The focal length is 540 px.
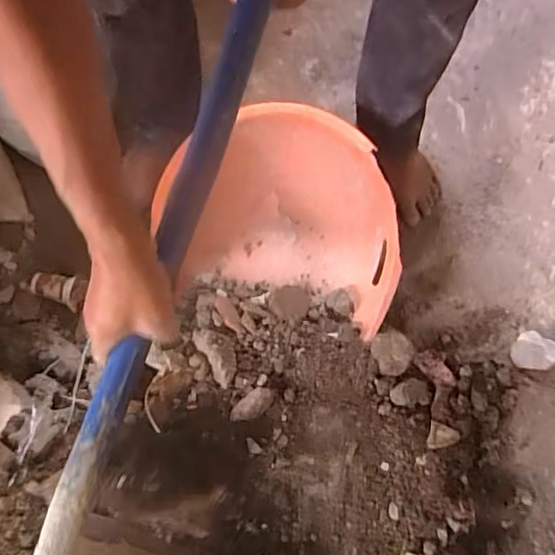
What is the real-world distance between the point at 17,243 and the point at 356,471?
736mm

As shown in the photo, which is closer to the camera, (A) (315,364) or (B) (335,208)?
(A) (315,364)

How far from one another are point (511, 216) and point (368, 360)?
1.348 ft

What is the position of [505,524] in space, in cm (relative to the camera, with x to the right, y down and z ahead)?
(38.7, 42.1, 89.5)

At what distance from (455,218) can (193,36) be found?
574 mm

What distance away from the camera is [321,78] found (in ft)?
3.727

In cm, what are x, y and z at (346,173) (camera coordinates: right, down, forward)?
(11.9, -17.8, 99.9)

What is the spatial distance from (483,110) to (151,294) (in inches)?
35.36

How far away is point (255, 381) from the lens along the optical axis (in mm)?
888

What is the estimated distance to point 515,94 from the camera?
1.124 metres

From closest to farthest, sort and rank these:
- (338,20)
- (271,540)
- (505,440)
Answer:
(271,540) < (505,440) < (338,20)

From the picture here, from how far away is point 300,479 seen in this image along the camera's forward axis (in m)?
0.891

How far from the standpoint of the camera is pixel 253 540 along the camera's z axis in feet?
2.710

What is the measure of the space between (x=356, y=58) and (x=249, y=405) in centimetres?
70.8

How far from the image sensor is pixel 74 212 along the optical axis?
1.356 feet

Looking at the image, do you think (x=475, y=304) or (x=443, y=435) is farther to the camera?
(x=475, y=304)

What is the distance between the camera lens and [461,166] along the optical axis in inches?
43.61

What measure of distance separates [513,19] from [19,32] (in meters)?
1.069

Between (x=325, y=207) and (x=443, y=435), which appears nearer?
(x=443, y=435)

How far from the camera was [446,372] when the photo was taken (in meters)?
0.964

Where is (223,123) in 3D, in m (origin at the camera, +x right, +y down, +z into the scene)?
(-0.050, -0.136, 0.508)

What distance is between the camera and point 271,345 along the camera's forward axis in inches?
36.07

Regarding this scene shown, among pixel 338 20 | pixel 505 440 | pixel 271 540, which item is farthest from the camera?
pixel 338 20
